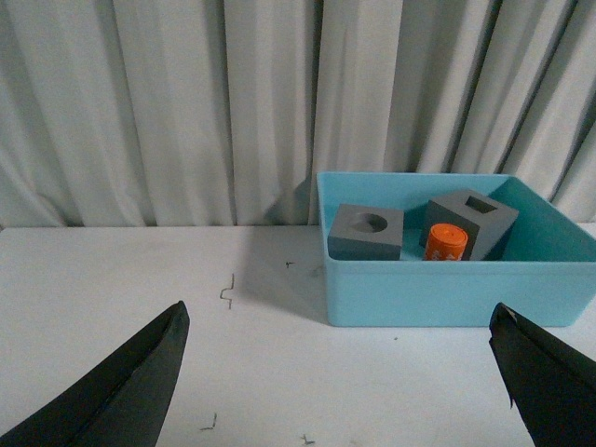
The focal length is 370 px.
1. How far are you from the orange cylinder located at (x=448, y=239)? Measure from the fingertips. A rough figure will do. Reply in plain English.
Distance from the claw tips to the orange cylinder located at (x=448, y=239) is estimated at 39cm.
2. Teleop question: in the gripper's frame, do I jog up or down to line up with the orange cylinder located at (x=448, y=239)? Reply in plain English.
In the end effector's frame, the vertical direction toward the orange cylinder located at (x=448, y=239) is down.
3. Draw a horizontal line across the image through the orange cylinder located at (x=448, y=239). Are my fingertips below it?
Yes.
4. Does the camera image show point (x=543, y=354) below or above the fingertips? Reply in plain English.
Point (x=543, y=354) appears below the fingertips in the camera image.
